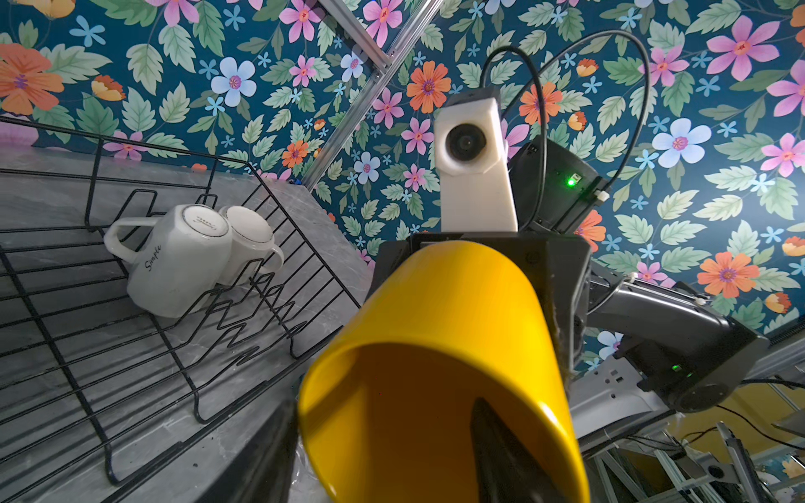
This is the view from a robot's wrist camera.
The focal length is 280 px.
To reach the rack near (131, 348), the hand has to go left.
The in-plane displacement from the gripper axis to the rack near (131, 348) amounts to 28 cm to the left and 14 cm down.
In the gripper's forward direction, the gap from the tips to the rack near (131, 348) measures 17 cm.
